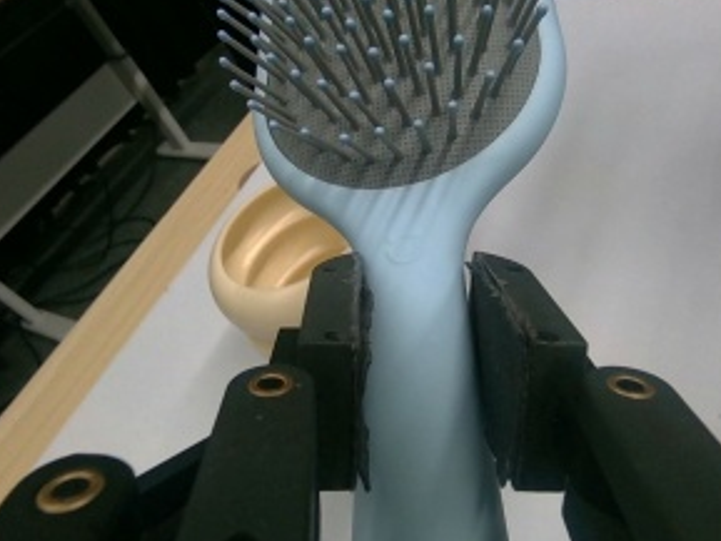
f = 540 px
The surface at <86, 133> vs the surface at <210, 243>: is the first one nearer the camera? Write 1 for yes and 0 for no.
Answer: 0
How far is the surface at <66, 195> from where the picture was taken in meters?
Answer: ~1.95 m
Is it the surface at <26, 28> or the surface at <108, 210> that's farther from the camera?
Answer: The surface at <108, 210>
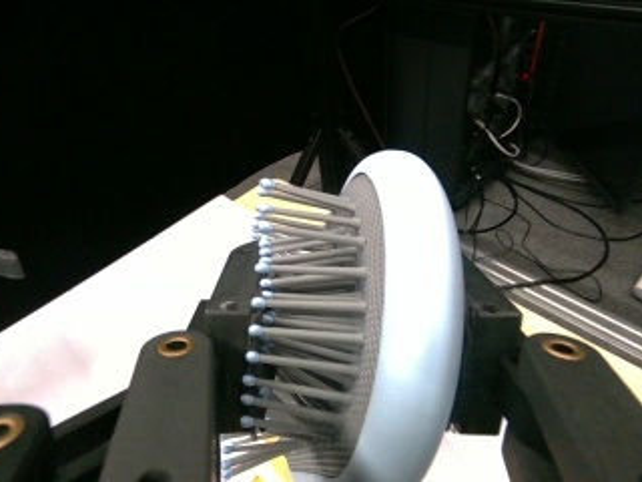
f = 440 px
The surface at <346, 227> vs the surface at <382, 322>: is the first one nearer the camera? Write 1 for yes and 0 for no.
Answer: 0
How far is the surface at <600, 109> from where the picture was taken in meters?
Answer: ~1.31 m
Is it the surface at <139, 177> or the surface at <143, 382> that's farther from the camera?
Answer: The surface at <139, 177>
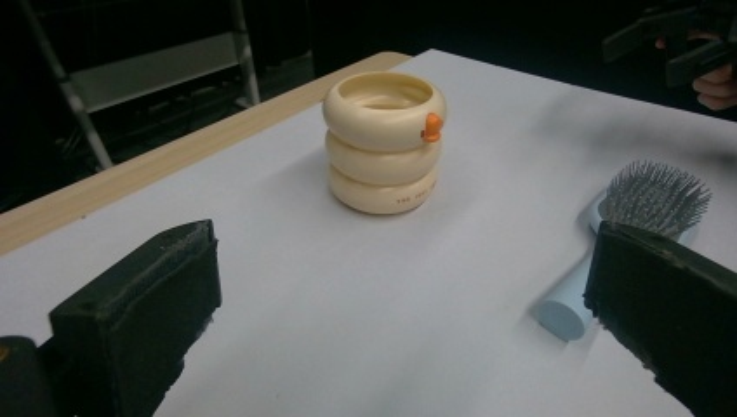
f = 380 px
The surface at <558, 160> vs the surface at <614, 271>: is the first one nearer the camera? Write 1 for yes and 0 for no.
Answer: 0
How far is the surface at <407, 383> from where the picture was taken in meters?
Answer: ~0.22 m
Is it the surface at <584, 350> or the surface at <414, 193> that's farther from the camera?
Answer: The surface at <414, 193>
